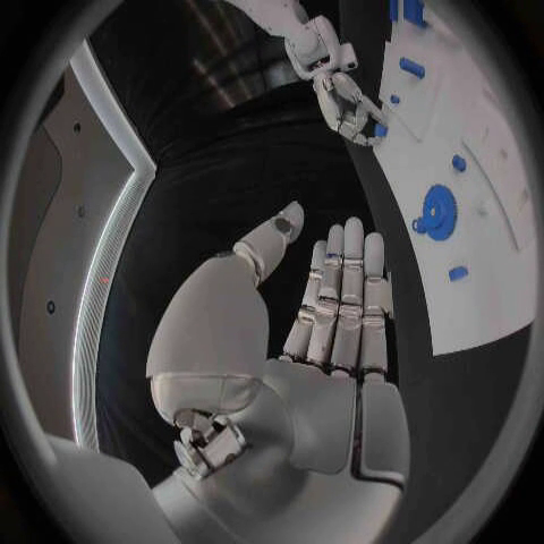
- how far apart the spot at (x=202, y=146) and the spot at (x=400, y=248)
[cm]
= 168.1
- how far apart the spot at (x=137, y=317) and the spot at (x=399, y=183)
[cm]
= 105.9
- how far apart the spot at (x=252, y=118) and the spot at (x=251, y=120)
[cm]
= 2.2
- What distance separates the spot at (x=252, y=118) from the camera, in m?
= 1.078
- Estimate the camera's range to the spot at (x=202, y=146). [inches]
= 49.0
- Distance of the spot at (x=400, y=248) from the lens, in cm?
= 26.4
